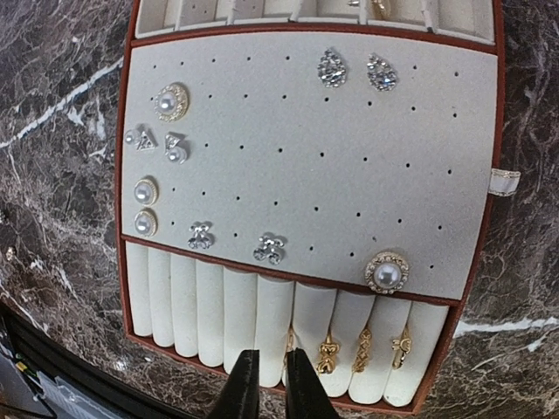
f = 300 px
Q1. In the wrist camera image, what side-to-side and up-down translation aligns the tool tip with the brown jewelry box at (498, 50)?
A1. Right: 3.0 inches; up: 4.2 inches.

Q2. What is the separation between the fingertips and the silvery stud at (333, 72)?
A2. About 3.9 inches.

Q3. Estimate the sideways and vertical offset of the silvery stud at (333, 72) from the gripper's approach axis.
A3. Right: 0.8 inches; up: 3.5 inches.

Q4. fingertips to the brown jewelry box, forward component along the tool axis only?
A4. About 1.0 inches.

